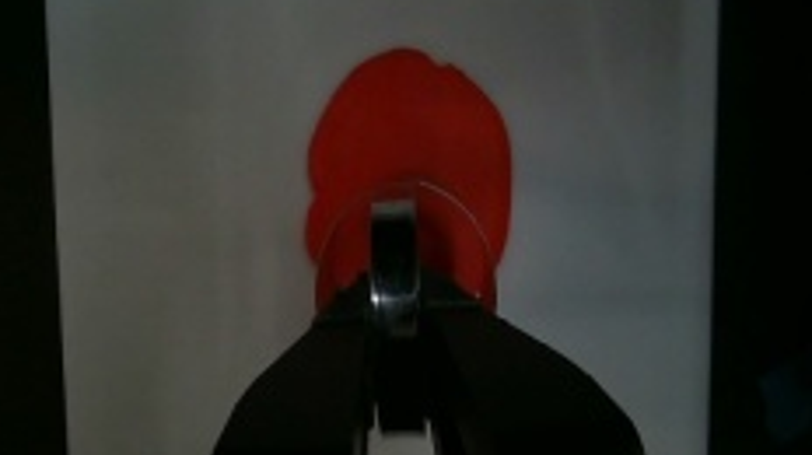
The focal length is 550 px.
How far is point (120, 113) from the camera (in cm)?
22.7
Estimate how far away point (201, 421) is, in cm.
23.5
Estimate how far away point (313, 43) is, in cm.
22.4
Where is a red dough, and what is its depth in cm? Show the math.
Location: (404, 124)
Opposite edges: (313, 178), (509, 178)
Apparent size = 509 − 313 = 196 px
Real size ≈ 8.0 cm
Distance = focal length × real size ÷ apparent size = 550 × 8.0 ÷ 196 = 22.4 cm
